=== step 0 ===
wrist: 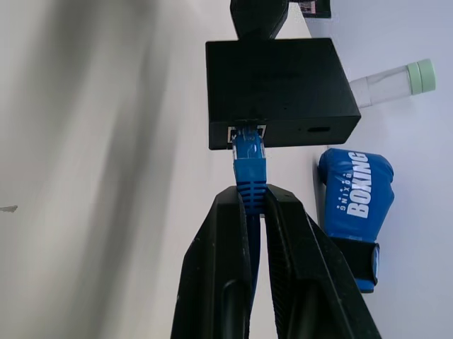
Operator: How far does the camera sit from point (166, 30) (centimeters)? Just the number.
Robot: 24.2
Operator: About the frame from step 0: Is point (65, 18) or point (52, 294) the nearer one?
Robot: point (52, 294)
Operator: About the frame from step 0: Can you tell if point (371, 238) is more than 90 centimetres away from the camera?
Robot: Nope
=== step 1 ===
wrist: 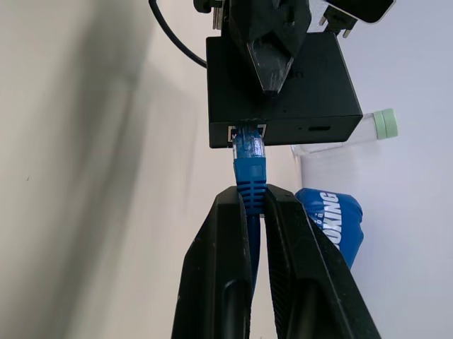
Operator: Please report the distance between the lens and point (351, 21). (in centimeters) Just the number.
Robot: 16.3
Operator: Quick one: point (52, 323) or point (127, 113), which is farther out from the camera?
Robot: point (127, 113)
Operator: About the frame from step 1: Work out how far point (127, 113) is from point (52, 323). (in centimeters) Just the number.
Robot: 13.0
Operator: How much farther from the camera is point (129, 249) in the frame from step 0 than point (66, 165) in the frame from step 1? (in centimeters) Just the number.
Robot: 2.5
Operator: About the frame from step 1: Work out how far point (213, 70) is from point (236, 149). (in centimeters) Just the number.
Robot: 3.2
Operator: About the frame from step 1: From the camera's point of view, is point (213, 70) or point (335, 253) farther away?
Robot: point (213, 70)
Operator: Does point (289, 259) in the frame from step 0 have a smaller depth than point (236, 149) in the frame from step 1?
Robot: Yep
